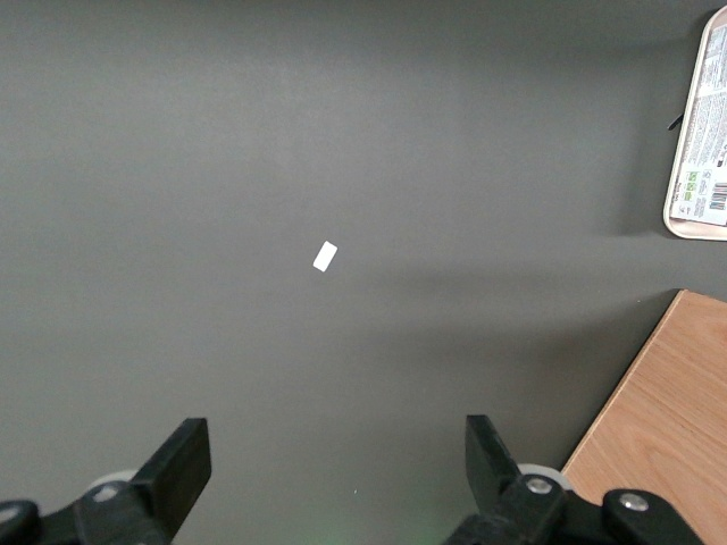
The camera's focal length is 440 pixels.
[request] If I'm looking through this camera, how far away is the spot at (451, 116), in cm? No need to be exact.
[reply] Approx. 52cm
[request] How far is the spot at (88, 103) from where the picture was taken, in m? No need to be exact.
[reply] Approx. 0.51m
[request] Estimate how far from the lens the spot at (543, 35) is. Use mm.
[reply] Approx. 495mm
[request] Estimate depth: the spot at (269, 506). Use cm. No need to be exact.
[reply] Approx. 67cm
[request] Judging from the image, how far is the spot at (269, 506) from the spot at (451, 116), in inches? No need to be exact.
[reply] Approx. 24in
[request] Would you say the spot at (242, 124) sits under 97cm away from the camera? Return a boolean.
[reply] True
